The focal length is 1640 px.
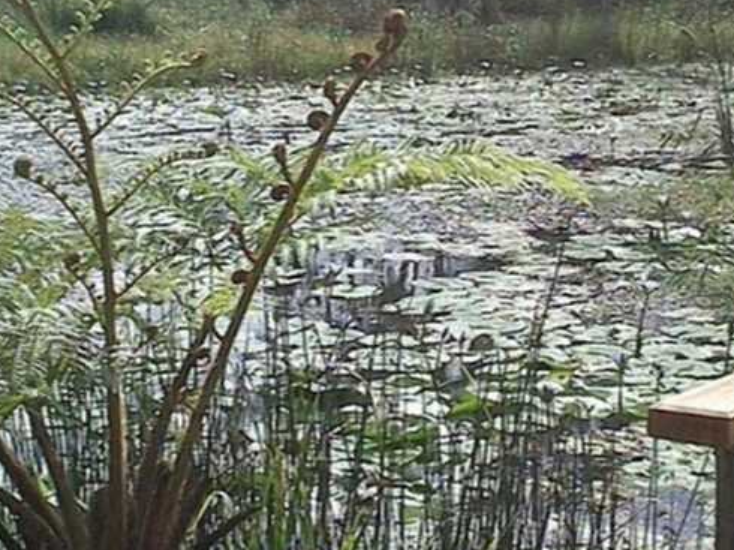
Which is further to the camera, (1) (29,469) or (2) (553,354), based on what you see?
(2) (553,354)

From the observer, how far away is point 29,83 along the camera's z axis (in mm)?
9299

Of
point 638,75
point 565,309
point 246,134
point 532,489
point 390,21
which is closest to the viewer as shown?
point 390,21

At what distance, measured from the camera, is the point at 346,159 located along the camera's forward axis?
5.17ft

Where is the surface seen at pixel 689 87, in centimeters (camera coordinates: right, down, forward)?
(180, -104, 903)

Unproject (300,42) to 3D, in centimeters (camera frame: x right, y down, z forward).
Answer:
(-43, -151, 1063)

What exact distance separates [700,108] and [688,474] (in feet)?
18.0

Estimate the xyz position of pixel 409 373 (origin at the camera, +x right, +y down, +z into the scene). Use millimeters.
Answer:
(73, 167, 2778)

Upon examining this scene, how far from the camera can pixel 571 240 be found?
4711mm

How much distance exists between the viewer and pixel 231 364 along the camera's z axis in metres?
3.14

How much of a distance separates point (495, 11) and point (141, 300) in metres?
13.2

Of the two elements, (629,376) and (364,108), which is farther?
(364,108)

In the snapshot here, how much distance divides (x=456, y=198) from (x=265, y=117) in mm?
2167

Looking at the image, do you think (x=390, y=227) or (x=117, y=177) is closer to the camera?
(x=117, y=177)

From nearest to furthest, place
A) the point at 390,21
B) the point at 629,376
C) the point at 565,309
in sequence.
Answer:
the point at 390,21 < the point at 629,376 < the point at 565,309

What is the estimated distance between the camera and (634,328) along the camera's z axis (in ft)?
11.5

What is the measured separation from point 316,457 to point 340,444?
83 centimetres

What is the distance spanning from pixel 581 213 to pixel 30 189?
6.06 ft

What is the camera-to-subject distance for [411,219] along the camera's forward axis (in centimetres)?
514

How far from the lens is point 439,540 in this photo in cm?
172

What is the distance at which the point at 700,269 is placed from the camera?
417 cm

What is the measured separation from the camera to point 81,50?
10070 mm

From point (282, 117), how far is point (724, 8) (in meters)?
4.86
